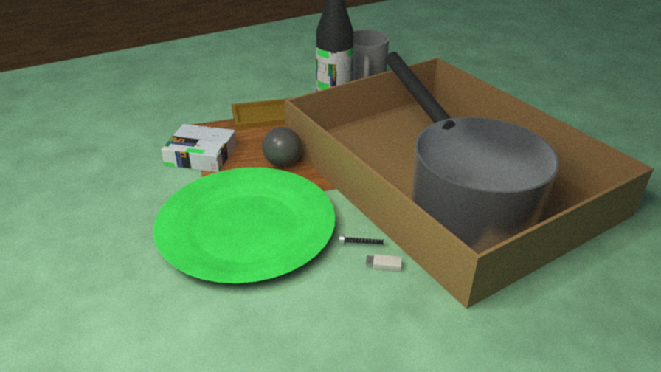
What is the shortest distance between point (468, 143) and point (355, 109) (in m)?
0.22

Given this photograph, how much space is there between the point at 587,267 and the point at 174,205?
513mm

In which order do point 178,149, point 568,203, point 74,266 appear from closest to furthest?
point 74,266
point 568,203
point 178,149

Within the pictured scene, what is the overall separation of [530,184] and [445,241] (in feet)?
0.68

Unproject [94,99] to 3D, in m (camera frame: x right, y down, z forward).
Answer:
(-0.419, -0.154, 0.989)

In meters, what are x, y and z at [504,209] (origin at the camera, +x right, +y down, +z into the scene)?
(0.194, 0.027, 0.623)

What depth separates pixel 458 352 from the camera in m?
0.56

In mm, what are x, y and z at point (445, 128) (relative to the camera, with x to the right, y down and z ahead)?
(153, -76, 743)

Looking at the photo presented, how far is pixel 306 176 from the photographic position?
801mm

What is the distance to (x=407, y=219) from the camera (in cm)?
64.6

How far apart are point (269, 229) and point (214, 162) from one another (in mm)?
158

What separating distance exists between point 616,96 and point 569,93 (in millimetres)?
83

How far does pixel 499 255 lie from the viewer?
1.907 ft

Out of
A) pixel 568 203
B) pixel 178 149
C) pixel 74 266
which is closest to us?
pixel 74 266

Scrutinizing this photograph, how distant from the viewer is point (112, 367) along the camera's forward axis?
54.0 cm

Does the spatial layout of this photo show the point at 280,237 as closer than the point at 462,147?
Yes

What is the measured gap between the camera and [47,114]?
0.94 m

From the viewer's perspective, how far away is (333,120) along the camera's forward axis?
898 mm

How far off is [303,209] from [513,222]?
0.26m

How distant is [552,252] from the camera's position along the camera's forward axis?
65.2 centimetres

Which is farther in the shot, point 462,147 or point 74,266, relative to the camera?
point 462,147

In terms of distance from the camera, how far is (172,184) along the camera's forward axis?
785mm
